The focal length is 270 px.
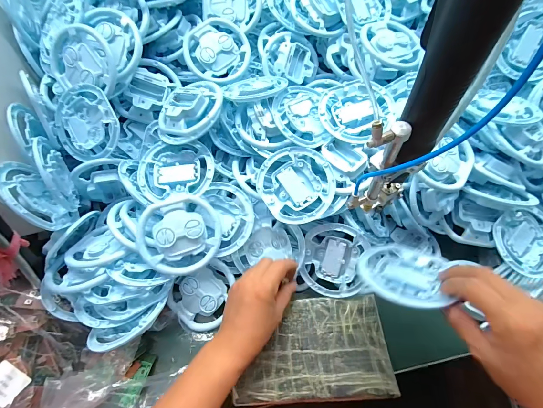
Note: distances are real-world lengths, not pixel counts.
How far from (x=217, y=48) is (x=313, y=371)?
49.0cm

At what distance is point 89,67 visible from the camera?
0.378 metres

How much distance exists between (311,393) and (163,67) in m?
0.514

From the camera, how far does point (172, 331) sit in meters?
0.393

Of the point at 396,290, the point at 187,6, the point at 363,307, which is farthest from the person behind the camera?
the point at 187,6

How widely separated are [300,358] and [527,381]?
0.224m

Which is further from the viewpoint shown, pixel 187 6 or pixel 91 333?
pixel 187 6

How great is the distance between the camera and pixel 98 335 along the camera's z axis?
34.4cm

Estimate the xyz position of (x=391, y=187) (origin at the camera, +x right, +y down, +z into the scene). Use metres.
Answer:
(0.144, -0.020, 0.325)

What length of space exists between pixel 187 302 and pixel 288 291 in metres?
0.151

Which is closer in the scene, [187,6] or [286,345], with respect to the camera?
[286,345]

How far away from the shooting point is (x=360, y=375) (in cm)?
34.1

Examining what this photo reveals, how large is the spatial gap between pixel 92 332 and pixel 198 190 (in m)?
0.228

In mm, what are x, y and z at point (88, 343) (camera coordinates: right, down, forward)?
(-226, 173, 334)

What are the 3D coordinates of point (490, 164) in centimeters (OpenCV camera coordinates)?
(31.7, -5.7, 38.9)

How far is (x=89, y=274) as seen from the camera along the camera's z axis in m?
0.352

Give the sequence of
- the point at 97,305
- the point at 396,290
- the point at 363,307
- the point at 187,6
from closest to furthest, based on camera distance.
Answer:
1. the point at 396,290
2. the point at 97,305
3. the point at 363,307
4. the point at 187,6

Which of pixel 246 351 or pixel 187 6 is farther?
pixel 187 6

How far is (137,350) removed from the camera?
374mm

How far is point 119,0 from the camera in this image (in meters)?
0.397

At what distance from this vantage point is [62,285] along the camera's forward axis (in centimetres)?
33.4

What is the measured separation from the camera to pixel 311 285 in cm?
39.6

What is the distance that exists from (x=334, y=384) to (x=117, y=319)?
283 millimetres
